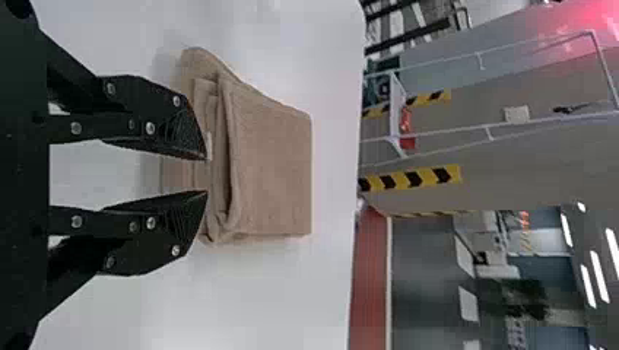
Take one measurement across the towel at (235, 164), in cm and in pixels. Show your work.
Physical span ≈ 17.6 cm
Endpoints: (234, 241), (238, 80)
Apparent span = √((238 - 234)² + (241 - 80)²) = 161 px
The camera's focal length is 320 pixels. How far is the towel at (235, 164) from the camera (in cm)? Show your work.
Depth = focal length · physical span / apparent span = 320 · 17.6 / 161 = 35.0 cm
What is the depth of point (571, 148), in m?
1.748
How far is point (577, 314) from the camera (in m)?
10.591
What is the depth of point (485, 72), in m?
2.193
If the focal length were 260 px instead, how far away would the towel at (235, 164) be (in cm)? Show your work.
Depth = focal length · physical span / apparent span = 260 · 17.6 / 161 = 28.4 cm
